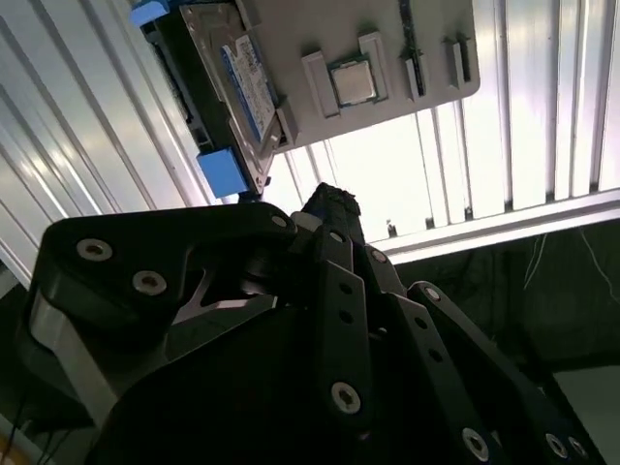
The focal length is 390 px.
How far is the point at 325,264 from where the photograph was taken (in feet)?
0.325

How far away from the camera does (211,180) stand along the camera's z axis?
21.5cm

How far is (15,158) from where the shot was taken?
1.278 feet

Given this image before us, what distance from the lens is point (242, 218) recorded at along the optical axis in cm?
10.5

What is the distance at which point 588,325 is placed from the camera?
156.2 centimetres

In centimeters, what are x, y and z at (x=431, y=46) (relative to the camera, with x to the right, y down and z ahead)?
(10.0, -14.9, 30.8)

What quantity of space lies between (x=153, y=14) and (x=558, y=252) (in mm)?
1566

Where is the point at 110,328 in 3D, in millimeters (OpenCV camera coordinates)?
(-35, 18, 69)

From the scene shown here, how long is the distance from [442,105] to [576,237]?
131.2 centimetres

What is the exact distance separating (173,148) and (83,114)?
3.47 inches

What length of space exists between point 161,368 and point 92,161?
39.0cm

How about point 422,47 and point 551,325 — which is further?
point 551,325

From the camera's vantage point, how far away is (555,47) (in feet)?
1.027

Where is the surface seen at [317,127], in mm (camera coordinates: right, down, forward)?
(8, -94, 348)

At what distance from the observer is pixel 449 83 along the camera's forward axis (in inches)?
12.68

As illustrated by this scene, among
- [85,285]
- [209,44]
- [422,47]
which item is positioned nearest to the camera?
[85,285]

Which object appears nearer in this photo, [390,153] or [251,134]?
[251,134]

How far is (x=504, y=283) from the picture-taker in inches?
57.15

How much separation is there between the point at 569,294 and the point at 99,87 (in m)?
1.700

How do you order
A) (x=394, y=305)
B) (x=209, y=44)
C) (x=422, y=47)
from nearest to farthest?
(x=394, y=305) → (x=209, y=44) → (x=422, y=47)

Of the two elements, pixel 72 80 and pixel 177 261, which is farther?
pixel 72 80

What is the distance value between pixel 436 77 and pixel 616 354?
192.0 centimetres

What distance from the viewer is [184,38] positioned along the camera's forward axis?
18.1 centimetres
